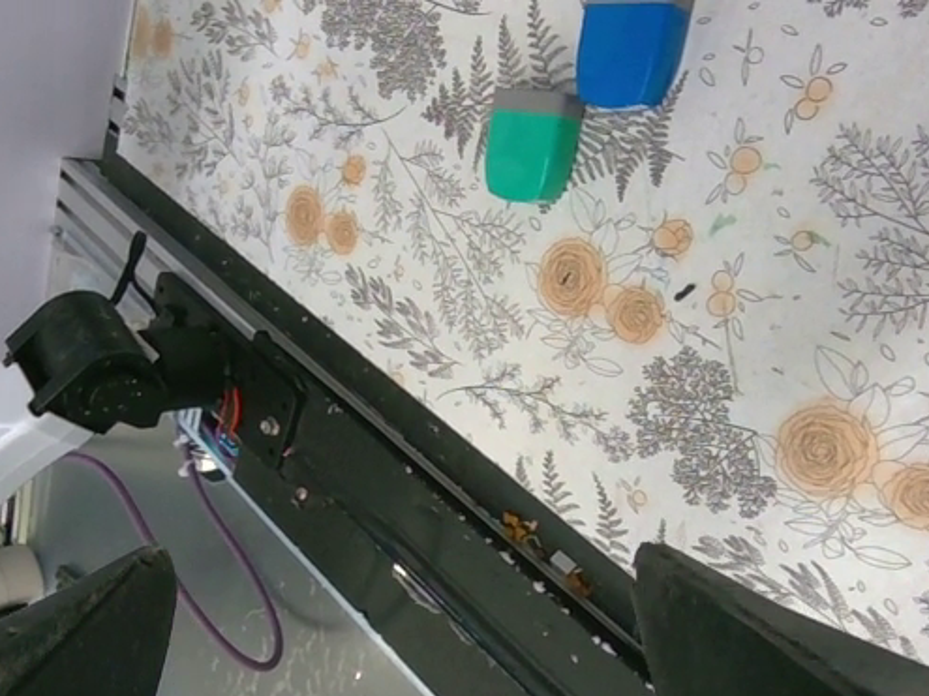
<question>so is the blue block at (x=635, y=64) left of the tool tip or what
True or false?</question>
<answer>False.</answer>
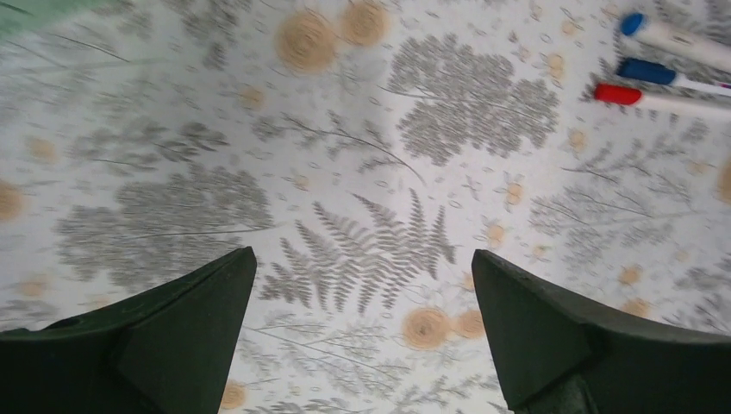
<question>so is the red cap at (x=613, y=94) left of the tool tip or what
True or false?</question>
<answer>False.</answer>
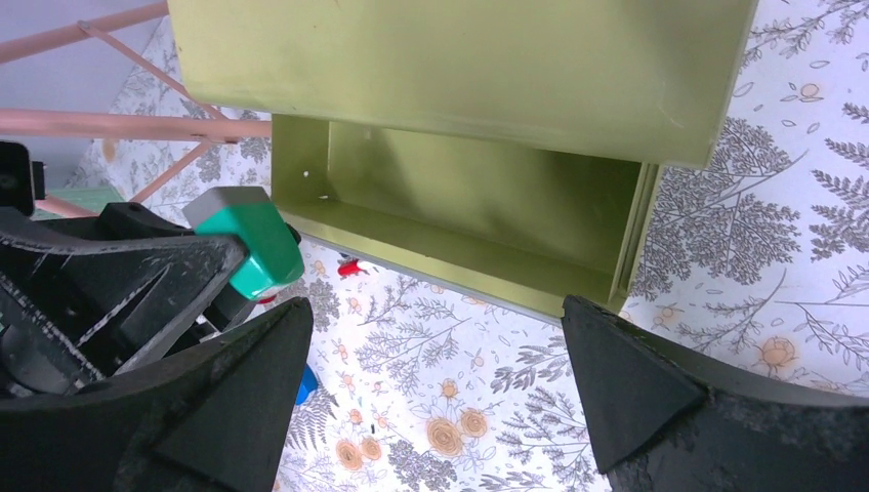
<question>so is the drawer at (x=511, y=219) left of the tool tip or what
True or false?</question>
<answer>False.</answer>
